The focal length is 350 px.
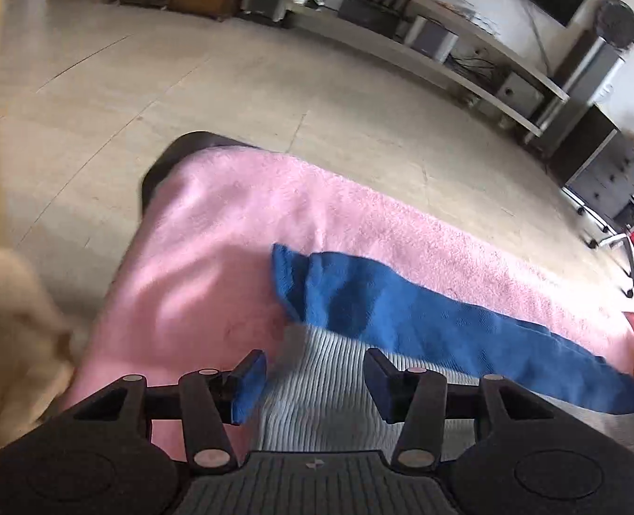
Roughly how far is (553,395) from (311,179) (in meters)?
0.265

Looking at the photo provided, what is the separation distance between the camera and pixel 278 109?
1.071 m

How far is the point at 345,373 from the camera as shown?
0.165m

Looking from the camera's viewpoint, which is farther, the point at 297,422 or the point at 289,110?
the point at 289,110

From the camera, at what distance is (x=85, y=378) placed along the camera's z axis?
0.131 m

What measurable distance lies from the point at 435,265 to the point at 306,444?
0.177 m

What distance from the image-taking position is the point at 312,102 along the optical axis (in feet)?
3.868

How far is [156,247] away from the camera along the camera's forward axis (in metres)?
0.188

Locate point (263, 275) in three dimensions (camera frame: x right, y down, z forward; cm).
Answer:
(-3.1, 1.1, 20.3)

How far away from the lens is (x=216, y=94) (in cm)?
101.3

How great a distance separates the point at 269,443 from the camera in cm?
13.8

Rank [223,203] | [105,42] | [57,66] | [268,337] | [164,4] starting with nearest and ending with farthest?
[268,337] < [223,203] < [57,66] < [105,42] < [164,4]

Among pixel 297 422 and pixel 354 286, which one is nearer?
pixel 297 422

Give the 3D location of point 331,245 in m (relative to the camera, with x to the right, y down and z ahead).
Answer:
(0.010, -0.008, 0.239)

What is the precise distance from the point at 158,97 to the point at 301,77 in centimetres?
61.8

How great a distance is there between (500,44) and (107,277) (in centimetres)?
207.7

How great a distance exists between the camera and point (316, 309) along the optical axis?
0.184m
